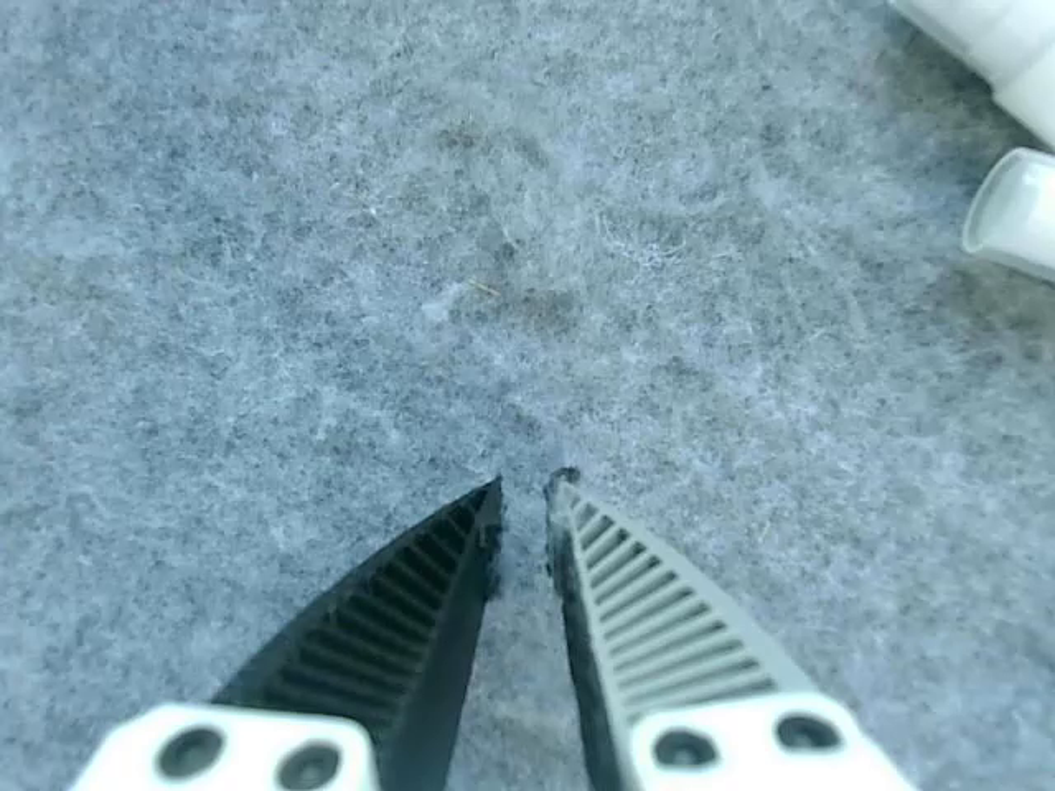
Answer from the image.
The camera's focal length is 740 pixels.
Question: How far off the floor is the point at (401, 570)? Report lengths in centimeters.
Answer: roughly 3 centimetres

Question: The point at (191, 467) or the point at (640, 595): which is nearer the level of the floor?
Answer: the point at (191, 467)

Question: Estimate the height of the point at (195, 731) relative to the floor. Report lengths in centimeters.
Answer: roughly 6 centimetres

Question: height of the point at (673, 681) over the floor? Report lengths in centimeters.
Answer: roughly 5 centimetres

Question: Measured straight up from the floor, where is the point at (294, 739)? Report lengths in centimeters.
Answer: roughly 6 centimetres

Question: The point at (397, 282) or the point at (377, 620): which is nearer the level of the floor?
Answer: the point at (397, 282)

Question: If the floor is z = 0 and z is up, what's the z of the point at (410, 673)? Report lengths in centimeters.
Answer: roughly 4 centimetres

